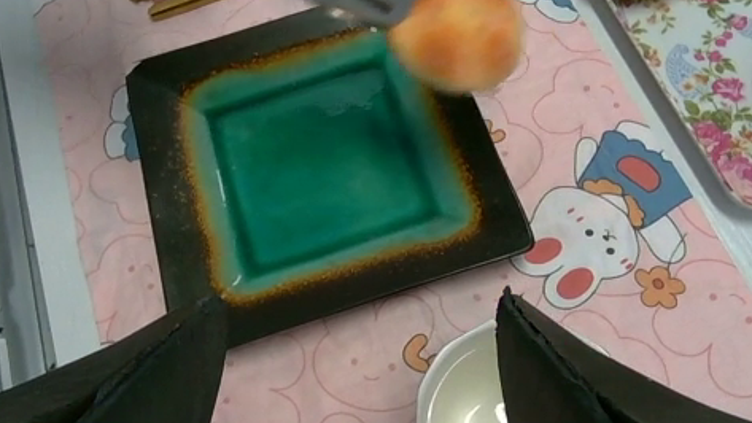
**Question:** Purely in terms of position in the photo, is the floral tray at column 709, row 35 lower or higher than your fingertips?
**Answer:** higher

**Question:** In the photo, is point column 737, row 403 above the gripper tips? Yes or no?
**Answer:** no

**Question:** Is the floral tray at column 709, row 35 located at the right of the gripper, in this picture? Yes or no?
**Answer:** yes

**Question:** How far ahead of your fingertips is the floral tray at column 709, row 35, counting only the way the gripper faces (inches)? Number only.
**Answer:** 11.0

